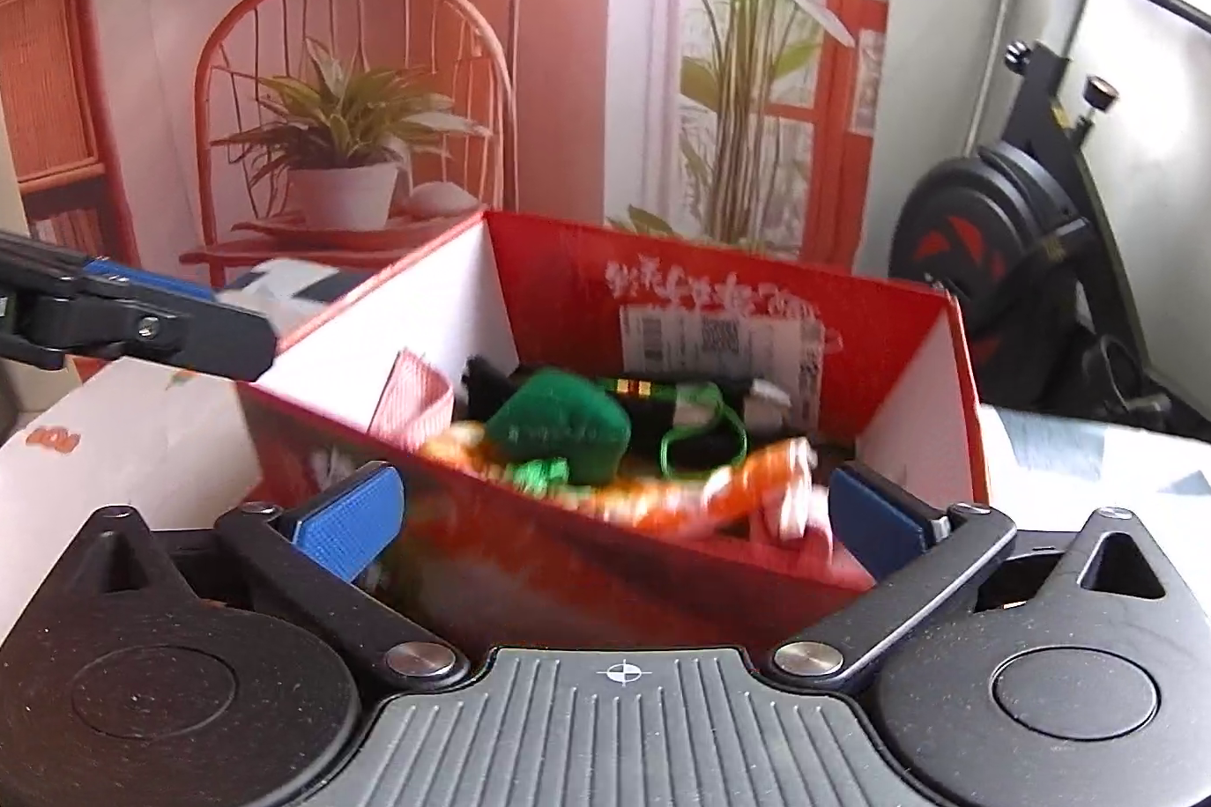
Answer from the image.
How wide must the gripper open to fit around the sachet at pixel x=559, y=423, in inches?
1.9 in
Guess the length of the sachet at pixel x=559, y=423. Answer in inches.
2.8 in
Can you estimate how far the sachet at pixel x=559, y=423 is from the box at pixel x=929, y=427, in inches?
7.3 in
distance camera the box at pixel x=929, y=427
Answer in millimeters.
294 mm
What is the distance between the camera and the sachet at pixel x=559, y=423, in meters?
0.329 m
